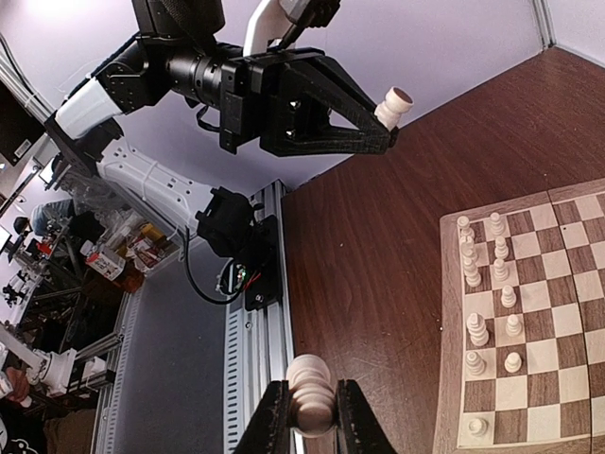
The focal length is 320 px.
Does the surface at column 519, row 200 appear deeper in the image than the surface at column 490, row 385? Yes
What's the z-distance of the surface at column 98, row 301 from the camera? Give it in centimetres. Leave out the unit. 265.3
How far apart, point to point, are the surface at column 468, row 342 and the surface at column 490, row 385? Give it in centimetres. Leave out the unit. 5.0
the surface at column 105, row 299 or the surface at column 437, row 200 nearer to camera surface at column 437, row 200
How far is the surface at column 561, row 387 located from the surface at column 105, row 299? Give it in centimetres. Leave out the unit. 331.0
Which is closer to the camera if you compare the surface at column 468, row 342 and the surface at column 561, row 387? surface at column 561, row 387
